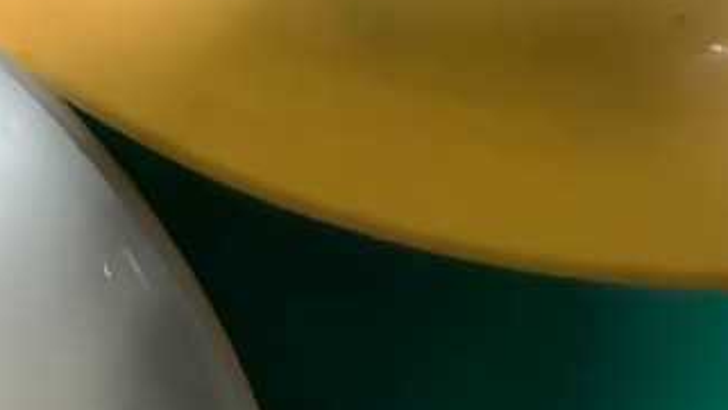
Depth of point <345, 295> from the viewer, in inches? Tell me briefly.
The z-distance from the camera to point <345, 295> is 3.5 inches.

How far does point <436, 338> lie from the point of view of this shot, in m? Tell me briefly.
Point <436, 338> appears at a camera distance of 0.089 metres.

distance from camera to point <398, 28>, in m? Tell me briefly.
The depth of point <398, 28> is 0.082 metres.

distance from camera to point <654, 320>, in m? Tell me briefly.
From where the picture was taken, point <654, 320> is about 0.087 metres away.

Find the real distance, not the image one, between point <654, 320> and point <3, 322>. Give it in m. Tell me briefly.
Point <3, 322> lies at a distance from point <654, 320> of about 0.079 metres.

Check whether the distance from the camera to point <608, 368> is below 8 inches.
yes

